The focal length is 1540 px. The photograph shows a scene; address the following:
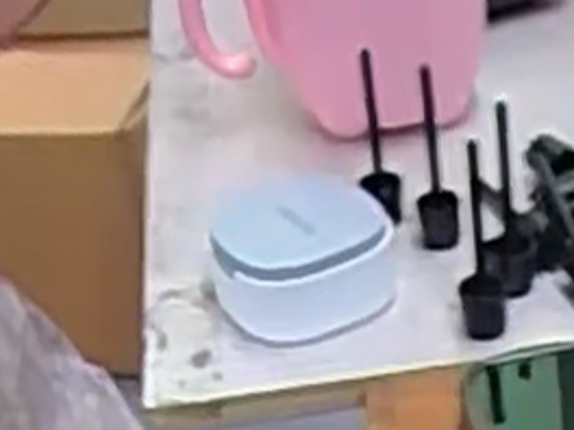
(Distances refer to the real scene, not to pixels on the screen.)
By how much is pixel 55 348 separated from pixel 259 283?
64.6cm

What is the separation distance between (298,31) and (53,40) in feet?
3.743

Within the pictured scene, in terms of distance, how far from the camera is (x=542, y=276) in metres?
0.476

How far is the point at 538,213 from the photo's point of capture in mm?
486

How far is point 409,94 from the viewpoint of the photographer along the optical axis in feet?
2.031

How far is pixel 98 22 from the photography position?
163.0 cm

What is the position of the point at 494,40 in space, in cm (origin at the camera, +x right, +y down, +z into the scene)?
(8.5, -7.2, 62.5)

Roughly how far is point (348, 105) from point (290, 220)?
0.167m

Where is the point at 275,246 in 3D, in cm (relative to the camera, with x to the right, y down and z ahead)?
(-0.4, 0.9, 46.5)

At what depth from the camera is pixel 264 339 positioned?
47.0 cm

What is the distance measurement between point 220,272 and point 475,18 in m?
0.162

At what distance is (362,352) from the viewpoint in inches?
18.48

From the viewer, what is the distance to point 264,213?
487 mm

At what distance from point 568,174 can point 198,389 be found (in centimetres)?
14.3

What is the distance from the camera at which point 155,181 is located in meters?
0.561

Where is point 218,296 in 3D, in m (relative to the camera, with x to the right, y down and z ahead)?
(-0.021, 0.025, 0.482)

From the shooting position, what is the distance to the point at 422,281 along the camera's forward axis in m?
0.497
